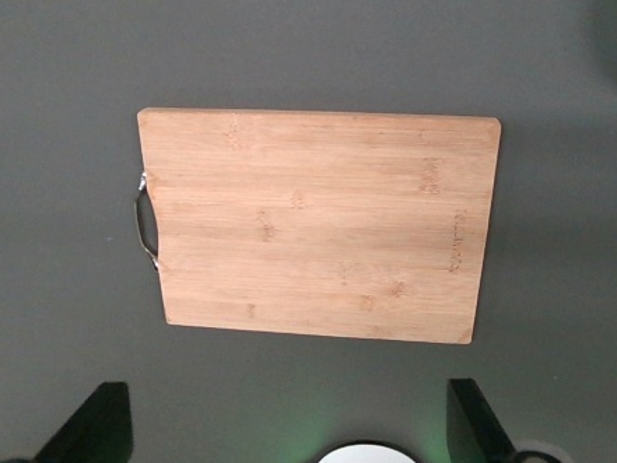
How far forward is the wooden cutting board located at (309, 224), measured from the fingertips along where the gripper points?
A: 36.7 cm B: 72.5 cm C: 51.6 cm
Answer: A: 36.7 cm
According to the camera on the gripper, do we move up or down to point at the wooden cutting board located at (309, 224)?
A: up B: down
Answer: A: up
